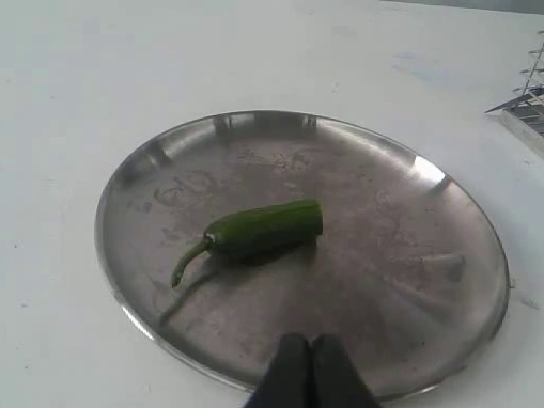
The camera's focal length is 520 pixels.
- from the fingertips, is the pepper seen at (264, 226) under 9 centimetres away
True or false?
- False
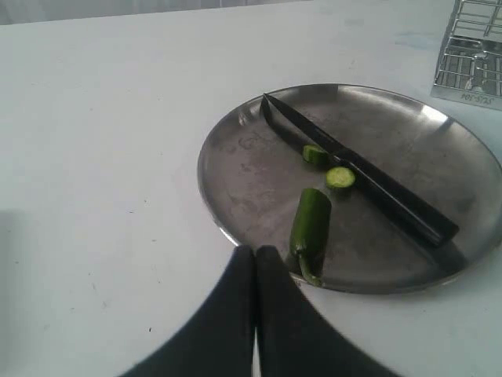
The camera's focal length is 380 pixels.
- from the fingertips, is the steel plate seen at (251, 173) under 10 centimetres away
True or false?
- False
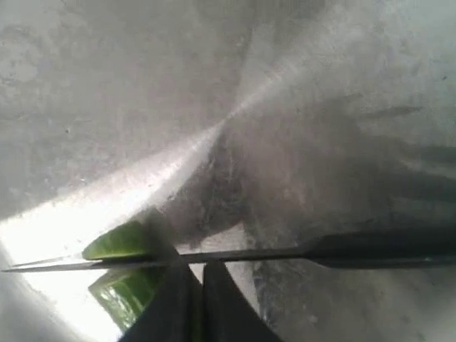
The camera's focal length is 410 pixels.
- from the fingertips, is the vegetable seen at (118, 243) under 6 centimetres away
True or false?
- True
